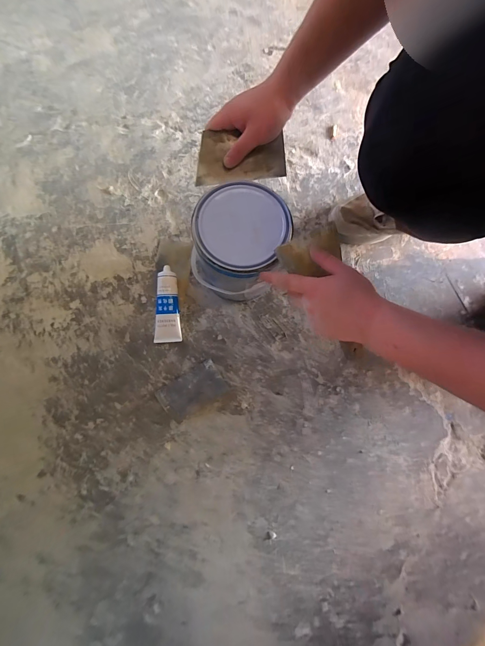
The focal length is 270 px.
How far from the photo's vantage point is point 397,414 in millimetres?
517

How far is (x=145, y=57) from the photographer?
650 millimetres

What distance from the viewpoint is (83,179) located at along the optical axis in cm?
57.9

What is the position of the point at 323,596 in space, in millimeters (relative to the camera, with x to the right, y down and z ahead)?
(140, 470, 461)

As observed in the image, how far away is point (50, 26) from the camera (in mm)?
655

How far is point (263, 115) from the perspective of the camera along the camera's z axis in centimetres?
37.7

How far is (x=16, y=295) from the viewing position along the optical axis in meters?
0.535

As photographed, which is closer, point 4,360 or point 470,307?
point 4,360

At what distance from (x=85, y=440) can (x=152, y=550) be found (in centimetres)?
22.1

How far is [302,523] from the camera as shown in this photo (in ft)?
1.564

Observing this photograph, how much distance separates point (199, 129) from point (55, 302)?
50.0cm

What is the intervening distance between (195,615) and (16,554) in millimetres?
311

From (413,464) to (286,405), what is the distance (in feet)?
0.852

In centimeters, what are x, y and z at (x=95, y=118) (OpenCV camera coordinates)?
(-33.4, -46.6, 61.1)

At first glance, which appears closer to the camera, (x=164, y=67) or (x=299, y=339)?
(x=299, y=339)

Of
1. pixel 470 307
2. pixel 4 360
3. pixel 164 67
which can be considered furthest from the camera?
pixel 164 67

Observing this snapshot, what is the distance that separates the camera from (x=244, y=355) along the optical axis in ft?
1.730

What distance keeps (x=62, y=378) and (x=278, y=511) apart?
46.6 cm

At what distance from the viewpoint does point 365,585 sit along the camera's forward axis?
464mm

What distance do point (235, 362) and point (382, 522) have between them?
15.29 inches

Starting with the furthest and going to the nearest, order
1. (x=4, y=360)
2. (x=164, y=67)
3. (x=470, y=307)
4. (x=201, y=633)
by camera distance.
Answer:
(x=164, y=67) → (x=470, y=307) → (x=4, y=360) → (x=201, y=633)

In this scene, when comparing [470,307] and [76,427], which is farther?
[470,307]

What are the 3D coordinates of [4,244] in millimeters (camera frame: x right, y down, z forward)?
(-489, -162, 552)
